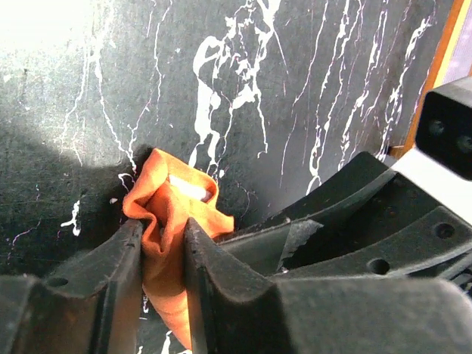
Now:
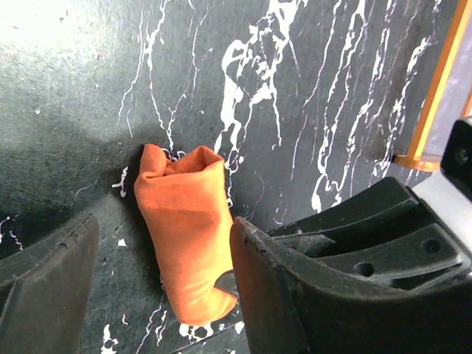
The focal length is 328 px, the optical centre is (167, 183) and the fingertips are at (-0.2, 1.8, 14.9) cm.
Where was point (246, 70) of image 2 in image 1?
[224, 71]
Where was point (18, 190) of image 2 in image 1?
out of view
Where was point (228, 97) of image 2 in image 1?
[202, 104]
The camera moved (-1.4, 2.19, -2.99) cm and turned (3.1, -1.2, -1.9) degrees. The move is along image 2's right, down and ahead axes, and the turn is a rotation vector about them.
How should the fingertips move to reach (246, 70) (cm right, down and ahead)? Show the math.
In image 1: (224, 71)
Lens distortion: small
With the camera's turn undone = (224, 71) rotated by (-3.1, 1.2, 1.9) degrees = (233, 92)
Shift in y = 92 − 70 = 22 px
Pixels from centre = 92 − 183 = -91 px
Depth = (focal length × move down − pixels from centre × move ahead) ÷ shift = (328 × 2.19 − (-91) × (-2.99)) ÷ 22 = (718.32 − 272.09) ÷ 22 = 446.23 ÷ 22 = 20.3 cm
Right of the camera = (x − centre x) × depth ÷ focal length = (246 − 167) × 20.3 ÷ 328 = 4.9 cm
Down from the camera = (y − centre y) × depth ÷ focal length = (70 − 183) × 20.3 ÷ 328 = -7.0 cm
Offset = (right, down, depth) − fingertips = (4.9, -7.0, 20.3) − (-0.2, 1.8, 14.9) = (5.1, -8.8, 5.4) cm
Between the fingers? no
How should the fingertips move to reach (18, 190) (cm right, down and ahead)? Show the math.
In image 1: out of view, so can't triangulate
Depth by eye ≈ 13.7 cm
Right of the camera = (x − centre x) × depth ÷ focal length = (18 − 167) × 13.7 ÷ 328 = -6.2 cm
Down from the camera = (y − centre y) × depth ÷ focal length = (190 − 183) × 13.7 ÷ 328 = 0.3 cm
Offset = (right, down, depth) − fingertips = (-6.2, 0.3, 13.7) − (-0.2, 1.8, 14.9) = (-6.0, -1.5, -1.2) cm
Between the fingers? no
